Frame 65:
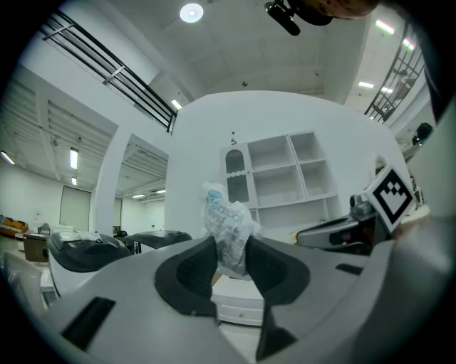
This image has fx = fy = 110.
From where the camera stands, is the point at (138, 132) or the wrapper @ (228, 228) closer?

wrapper @ (228, 228)

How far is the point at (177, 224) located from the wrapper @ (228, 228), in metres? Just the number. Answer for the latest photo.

1.6

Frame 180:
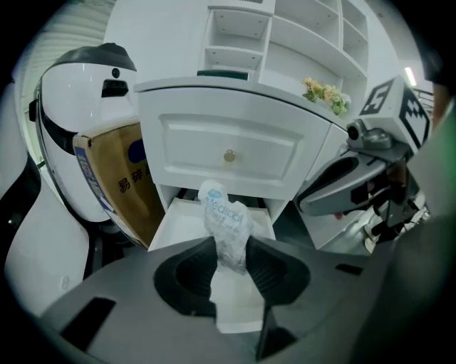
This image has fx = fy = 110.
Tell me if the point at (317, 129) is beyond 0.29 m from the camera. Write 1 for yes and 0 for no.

0

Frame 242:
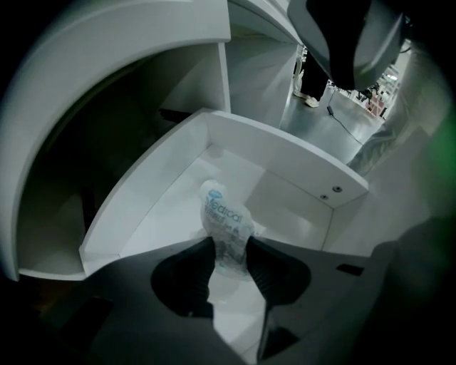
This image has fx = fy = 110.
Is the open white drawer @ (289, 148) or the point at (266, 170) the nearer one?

open white drawer @ (289, 148)

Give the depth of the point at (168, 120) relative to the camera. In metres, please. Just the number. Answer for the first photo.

2.1

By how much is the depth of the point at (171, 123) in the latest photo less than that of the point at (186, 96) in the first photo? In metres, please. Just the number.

2.6

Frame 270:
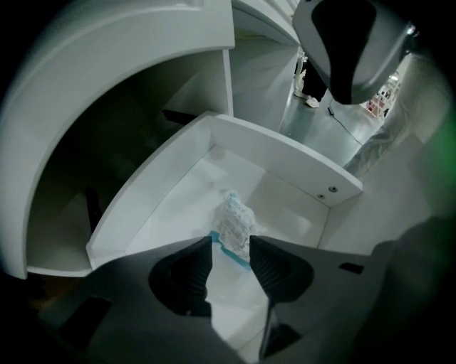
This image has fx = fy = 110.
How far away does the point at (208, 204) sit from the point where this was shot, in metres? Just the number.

0.2

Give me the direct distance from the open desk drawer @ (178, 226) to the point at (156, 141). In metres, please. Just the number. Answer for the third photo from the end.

0.3

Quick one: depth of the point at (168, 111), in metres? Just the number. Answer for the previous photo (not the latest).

0.3

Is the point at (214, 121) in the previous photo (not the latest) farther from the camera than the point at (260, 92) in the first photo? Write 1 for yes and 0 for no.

0

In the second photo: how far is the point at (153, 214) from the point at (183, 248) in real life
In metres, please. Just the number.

0.5

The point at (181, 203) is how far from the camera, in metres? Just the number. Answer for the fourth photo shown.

0.2

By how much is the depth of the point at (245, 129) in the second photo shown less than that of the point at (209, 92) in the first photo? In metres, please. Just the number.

3.4

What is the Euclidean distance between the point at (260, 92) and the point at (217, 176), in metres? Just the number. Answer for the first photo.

1.6

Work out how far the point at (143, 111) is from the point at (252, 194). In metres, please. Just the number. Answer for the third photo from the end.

0.3

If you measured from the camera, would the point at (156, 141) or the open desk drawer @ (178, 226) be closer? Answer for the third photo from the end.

point at (156, 141)

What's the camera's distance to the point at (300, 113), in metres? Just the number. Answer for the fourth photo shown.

0.9

